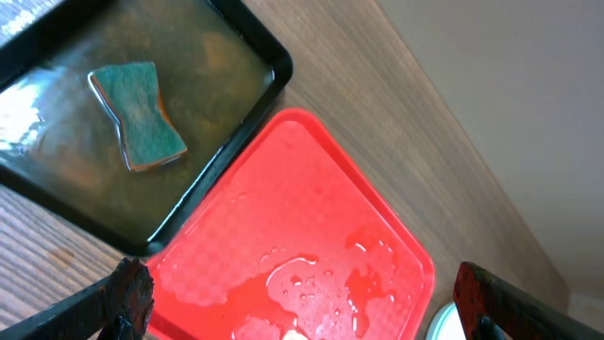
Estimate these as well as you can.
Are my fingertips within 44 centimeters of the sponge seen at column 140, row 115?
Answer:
yes
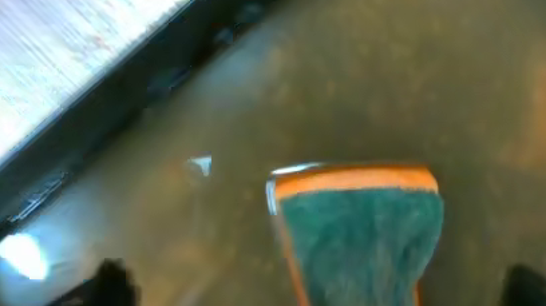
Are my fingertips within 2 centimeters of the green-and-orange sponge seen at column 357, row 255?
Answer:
no
